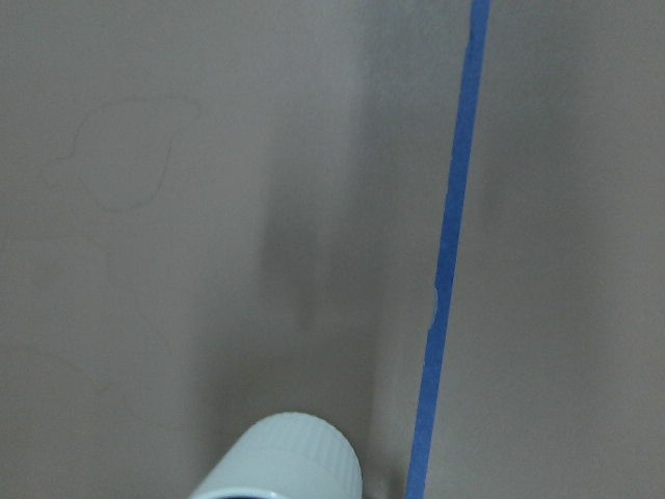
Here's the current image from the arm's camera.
Question: Work out how far the surface at (x=394, y=165) is from the surface at (x=431, y=51). I need it in millimetres. Reply in plain English.
Answer: Roughly 66 millimeters in a straight line.

Question: Please report the distance between the lens and the surface at (x=394, y=165). I need it in millimetres. Reply in plain English.
Answer: Estimated at 271 millimeters.

Question: How far away does the surface at (x=431, y=51) sit from the point where this was shot (millimetres)? Reply in plain English.
Answer: The depth is 268 millimeters.

Question: What's the distance to the surface at (x=471, y=218) from the camera position (millimetres)? Reply in plain English.
Answer: It's 266 millimeters away.

Question: the surface at (x=284, y=28) further than 500 millimeters from cam
Answer: no

